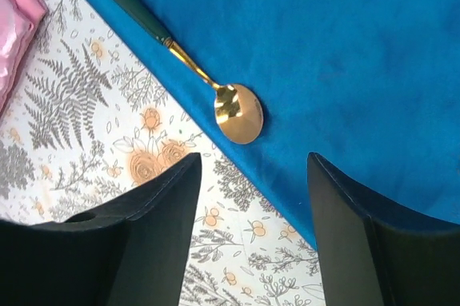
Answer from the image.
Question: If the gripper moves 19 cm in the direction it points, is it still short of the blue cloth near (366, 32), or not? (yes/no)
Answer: No.

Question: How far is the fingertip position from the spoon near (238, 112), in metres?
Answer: 0.083

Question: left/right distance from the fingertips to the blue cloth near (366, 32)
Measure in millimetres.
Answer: right by 69

